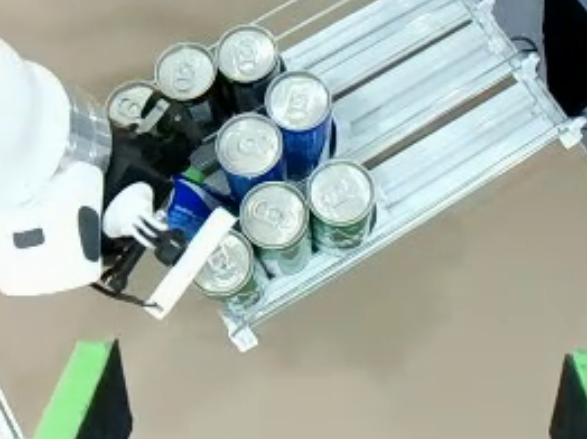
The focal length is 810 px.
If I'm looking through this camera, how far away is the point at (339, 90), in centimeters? 76.0cm
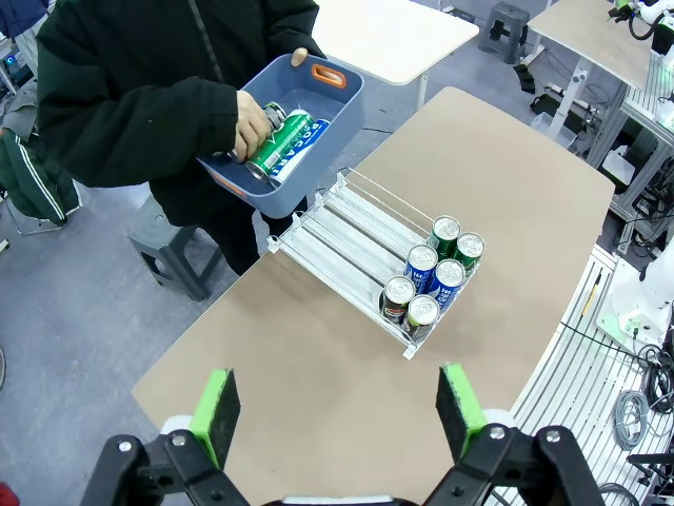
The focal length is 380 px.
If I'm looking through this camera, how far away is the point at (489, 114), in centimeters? 99.6cm
